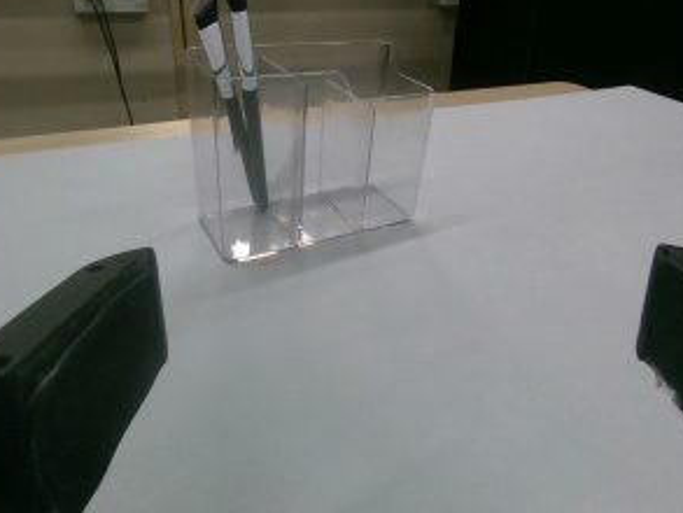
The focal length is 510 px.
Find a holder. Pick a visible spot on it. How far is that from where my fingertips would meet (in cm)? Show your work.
Where the fingertips would meet: pixel (393, 266), depth ≈ 11.4 cm
Holder: pixel (343, 108), depth ≈ 25.8 cm
Forward = object depth - fingertip depth = 25.8 - 11.4 = 14.4 cm
Right of the fingertips ≈ -1.3 cm
Down from the fingertips ≈ -7.1 cm
Total distance = sqrt(forward^2 + right^2 + down^2) = sqrt(14.4^2 + (-1.3)^2 + (-7.1)^2) = 16.1 cm
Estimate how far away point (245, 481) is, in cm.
17.2
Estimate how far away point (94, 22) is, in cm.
126.8
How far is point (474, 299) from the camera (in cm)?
26.6
